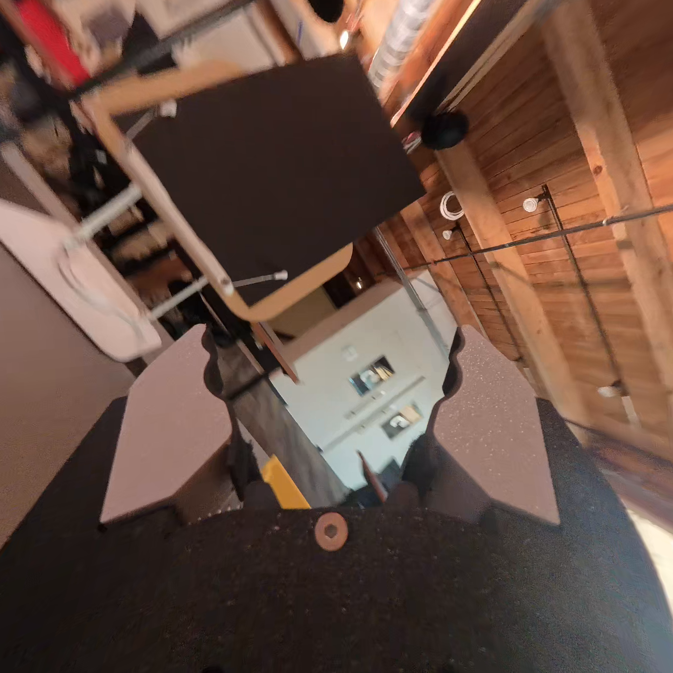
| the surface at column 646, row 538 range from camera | 3941 mm. |
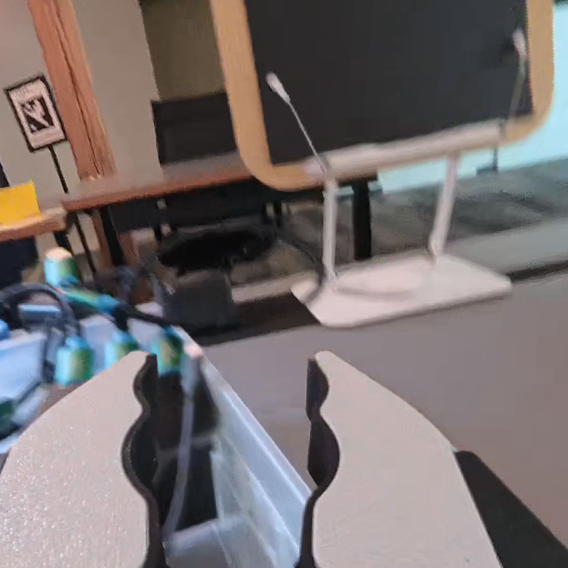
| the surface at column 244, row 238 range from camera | 1928 mm. |
